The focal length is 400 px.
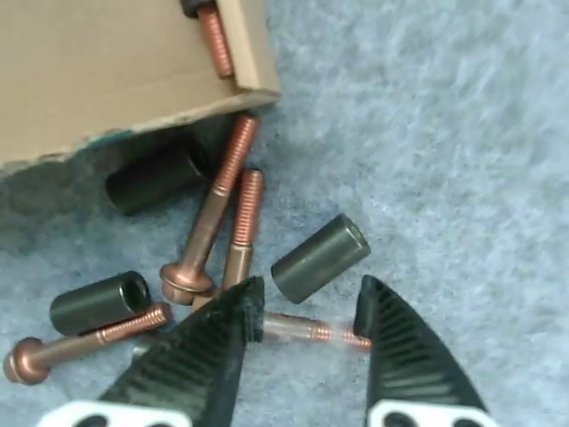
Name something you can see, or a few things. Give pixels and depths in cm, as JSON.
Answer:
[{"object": "short sleeve", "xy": [319, 258], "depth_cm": 14.5}, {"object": "paired bolts", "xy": [213, 209], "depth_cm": 15.0}, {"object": "crosswise bolt", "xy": [308, 332], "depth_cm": 16.2}, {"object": "wall-side sleeve", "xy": [155, 182], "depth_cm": 14.2}]

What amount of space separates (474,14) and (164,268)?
14.0 centimetres

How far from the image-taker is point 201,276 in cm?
15.6

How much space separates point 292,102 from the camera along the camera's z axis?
14.4 centimetres

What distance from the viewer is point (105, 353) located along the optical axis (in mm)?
181

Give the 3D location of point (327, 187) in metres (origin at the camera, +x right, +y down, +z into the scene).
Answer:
(0.013, -0.010, 0.150)

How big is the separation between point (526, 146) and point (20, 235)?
20.1cm

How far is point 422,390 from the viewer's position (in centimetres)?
8.2

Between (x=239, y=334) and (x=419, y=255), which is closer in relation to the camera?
(x=239, y=334)

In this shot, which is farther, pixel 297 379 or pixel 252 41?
pixel 297 379

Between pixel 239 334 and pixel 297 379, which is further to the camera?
pixel 297 379

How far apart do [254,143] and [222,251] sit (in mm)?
45

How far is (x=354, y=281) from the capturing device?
0.521 ft

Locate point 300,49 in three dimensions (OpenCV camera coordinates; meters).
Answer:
(0.002, -0.057, 0.139)

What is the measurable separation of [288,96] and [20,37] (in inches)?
4.01

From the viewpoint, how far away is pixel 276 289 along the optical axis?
0.164m

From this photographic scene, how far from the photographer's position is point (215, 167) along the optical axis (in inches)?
5.95

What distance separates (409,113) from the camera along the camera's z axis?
140mm
